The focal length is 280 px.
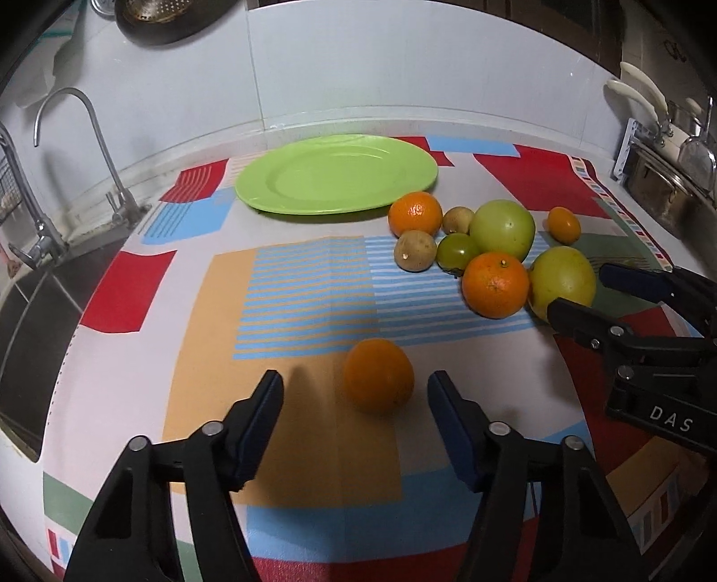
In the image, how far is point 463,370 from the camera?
0.14 m

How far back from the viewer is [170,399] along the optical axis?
128 millimetres

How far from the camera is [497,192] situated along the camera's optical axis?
260 millimetres

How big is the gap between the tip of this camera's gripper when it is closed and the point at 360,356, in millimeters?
18

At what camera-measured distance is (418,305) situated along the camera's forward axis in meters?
0.17

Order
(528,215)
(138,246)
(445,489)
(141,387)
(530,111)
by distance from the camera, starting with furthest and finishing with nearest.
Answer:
(530,111) > (138,246) > (528,215) > (141,387) > (445,489)

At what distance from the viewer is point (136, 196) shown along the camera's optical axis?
345mm

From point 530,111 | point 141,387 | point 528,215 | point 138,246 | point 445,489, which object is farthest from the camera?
point 530,111

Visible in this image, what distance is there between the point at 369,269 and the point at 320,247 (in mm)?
45

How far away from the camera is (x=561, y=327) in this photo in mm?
112

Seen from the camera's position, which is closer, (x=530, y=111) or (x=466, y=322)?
(x=466, y=322)

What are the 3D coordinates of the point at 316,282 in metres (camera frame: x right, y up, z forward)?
(-0.026, 0.014, 0.181)

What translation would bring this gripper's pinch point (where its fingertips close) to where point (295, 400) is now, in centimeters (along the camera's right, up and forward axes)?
(-3.0, -1.4, -0.1)

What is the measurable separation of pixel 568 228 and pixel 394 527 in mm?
260

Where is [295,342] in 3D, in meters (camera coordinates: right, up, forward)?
(-0.034, -0.022, 0.152)

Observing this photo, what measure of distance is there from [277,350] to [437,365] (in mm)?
88

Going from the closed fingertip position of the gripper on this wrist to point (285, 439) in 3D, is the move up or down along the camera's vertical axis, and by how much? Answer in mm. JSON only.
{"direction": "down", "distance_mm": 30}

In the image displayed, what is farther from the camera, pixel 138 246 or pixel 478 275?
pixel 138 246

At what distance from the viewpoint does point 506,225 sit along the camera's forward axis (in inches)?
6.00

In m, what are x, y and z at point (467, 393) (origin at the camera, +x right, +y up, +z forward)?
(0.057, -0.045, 0.127)

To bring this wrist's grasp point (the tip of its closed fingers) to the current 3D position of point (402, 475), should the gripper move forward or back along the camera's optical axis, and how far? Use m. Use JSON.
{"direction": "back", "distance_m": 0.026}

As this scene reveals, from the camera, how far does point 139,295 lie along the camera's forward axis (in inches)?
7.20

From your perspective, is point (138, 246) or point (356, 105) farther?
point (356, 105)

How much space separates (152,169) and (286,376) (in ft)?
1.45

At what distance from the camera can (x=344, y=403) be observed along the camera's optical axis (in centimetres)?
12.8

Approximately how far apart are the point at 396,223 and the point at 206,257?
159mm

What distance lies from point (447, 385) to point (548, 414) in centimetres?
7.9
